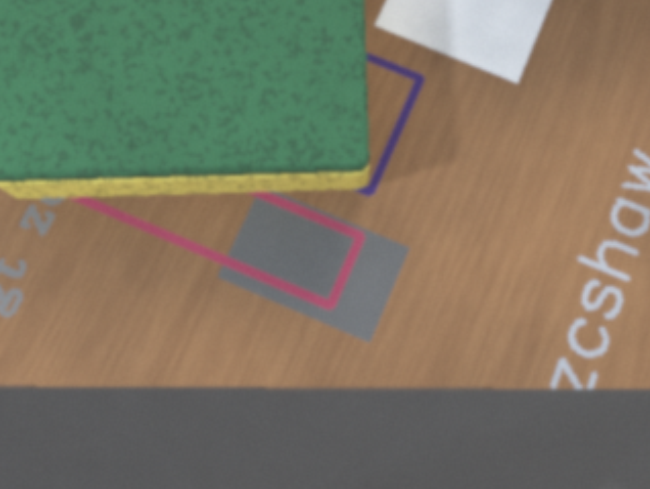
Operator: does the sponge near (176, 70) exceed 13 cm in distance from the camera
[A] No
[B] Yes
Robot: B
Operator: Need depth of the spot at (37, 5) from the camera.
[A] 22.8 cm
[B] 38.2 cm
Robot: A
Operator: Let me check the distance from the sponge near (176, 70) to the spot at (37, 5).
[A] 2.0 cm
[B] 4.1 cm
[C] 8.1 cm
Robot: B
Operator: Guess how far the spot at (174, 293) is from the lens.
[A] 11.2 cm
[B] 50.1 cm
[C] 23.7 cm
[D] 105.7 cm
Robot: C
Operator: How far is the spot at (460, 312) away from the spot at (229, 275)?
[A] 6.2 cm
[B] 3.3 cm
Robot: A
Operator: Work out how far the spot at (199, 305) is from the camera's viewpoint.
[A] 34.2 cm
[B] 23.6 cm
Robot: B
